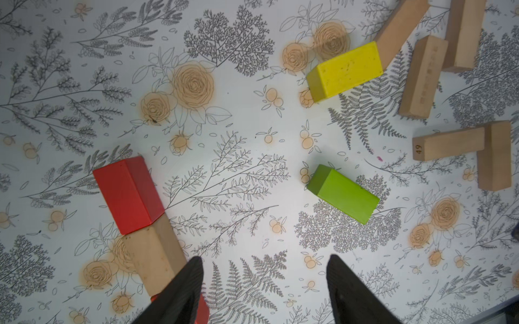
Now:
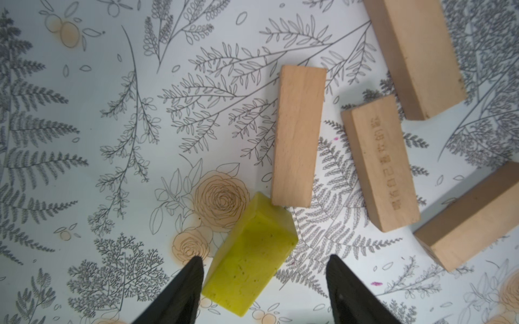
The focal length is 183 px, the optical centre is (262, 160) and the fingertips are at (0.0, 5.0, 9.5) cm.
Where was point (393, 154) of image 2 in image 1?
[434, 71]
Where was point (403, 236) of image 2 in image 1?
[407, 136]
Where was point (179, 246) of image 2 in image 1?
[289, 51]
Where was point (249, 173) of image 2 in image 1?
[357, 39]
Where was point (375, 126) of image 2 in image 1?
[434, 50]
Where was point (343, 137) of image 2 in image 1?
[410, 56]
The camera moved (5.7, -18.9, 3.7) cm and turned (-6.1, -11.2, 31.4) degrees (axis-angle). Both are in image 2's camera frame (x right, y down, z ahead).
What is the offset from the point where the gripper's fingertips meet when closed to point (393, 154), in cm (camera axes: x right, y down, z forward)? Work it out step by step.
Match in image 1: (434, 71)
Lens distortion: small
With the camera's turn undone = (434, 71) rotated by (6.1, 11.2, -31.4) degrees = (429, -93)
Parallax in y = -93 - 154 = -247 px
Pixels from centre = -93 - 160 = -253 px
Depth = (focal length * move down - pixels from centre * move ahead) / parallax = (183 * (-18.9) - (-253) * 3.7) / (-247) = (-3458.7 - (-936.1)) / (-247) = -2522.6 / (-247) = 10.2 cm
Right of the camera = (x - centre x) * depth / focal length = (393 - 262) * 10.2 / 183 = 7.3 cm
Down from the camera = (y - centre y) * depth / focal length = (154 - 160) * 10.2 / 183 = -0.3 cm
From the fingertips = (right, down, depth) - fingertips = (7.3, -0.3, 10.2) - (0.0, 5.0, 9.5) = (7.3, -5.3, 0.7) cm
Between the fingers? no
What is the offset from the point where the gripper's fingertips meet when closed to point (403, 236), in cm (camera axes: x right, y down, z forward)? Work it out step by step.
Match in image 1: (407, 136)
Lens distortion: small
With the camera's turn undone = (407, 136) rotated by (6.1, 11.2, -31.4) degrees = (433, 8)
Parallax in y = 8 - 236 = -228 px
Pixels from centre = 8 - 160 = -152 px
Depth = (focal length * move down - pixels from centre * move ahead) / parallax = (183 * (-18.9) - (-152) * 3.7) / (-228) = (-3458.7 - (-562.4)) / (-228) = -2896.3 / (-228) = 12.7 cm
Right of the camera ≈ 9.8 cm
Down from the camera ≈ 4.9 cm
From the fingertips = (right, down, depth) - fingertips = (9.8, 4.9, 12.7) - (0.0, 5.0, 9.5) = (9.8, -0.1, 3.2) cm
Between the fingers? no
